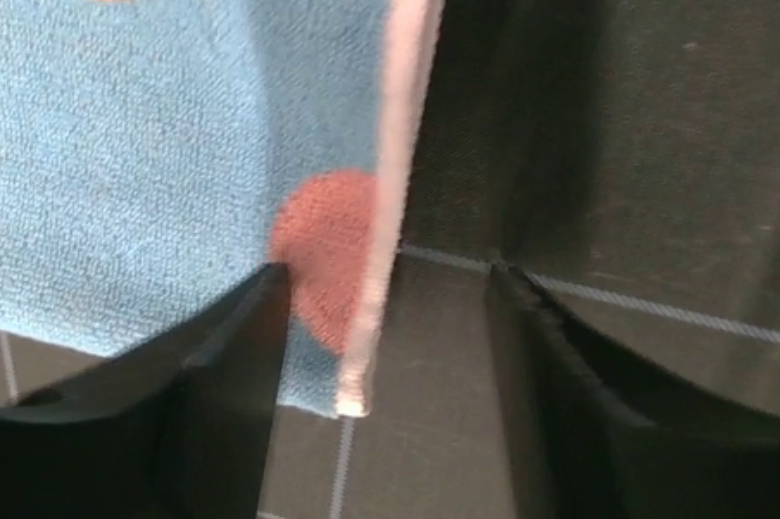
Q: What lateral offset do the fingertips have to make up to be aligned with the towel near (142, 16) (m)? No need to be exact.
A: Compared with the fingertips, the towel near (142, 16) sits off to the side by 0.05 metres to the left.
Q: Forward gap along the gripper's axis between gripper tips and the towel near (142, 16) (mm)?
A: The towel near (142, 16) lies ahead of the gripper tips, along the gripper axis, by 27 millimetres.
